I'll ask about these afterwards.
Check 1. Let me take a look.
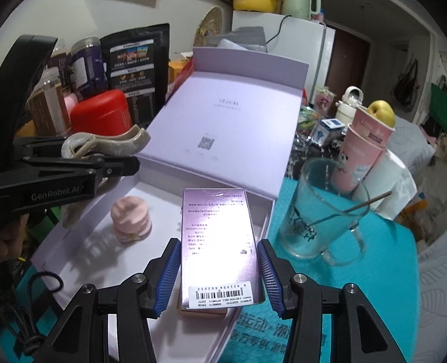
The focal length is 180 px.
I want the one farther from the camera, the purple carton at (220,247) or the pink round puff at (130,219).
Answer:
pink round puff
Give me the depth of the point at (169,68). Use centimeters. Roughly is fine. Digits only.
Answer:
44
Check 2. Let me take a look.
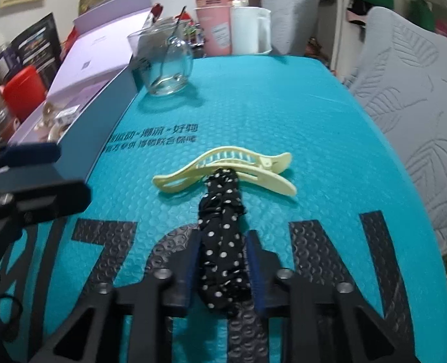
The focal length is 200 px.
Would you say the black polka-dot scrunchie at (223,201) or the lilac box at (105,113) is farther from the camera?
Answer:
lilac box
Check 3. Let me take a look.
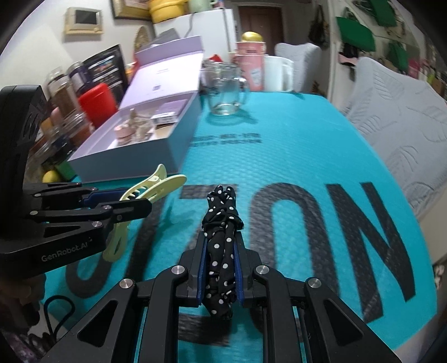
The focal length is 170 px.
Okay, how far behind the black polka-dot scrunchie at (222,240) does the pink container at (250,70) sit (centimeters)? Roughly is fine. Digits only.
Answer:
30
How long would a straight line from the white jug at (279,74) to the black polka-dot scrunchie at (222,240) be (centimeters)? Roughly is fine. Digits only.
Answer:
49
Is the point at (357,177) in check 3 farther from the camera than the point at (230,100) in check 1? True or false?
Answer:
False
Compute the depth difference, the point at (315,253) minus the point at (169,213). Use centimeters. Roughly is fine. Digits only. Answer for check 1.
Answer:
-5
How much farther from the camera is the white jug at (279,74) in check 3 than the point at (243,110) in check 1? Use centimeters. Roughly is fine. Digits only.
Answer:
13
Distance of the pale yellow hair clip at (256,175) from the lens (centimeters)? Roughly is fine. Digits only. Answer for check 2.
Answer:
15
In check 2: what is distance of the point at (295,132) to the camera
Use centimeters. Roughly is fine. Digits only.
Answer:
19
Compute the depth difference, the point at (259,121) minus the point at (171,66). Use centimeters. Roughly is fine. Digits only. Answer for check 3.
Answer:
-7
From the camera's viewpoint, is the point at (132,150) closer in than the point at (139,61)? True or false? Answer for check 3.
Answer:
True
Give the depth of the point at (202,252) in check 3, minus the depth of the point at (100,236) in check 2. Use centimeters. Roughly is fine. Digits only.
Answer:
-5
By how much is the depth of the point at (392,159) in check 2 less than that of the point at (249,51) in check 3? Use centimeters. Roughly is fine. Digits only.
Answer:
20
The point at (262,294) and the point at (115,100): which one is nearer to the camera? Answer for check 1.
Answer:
point at (262,294)
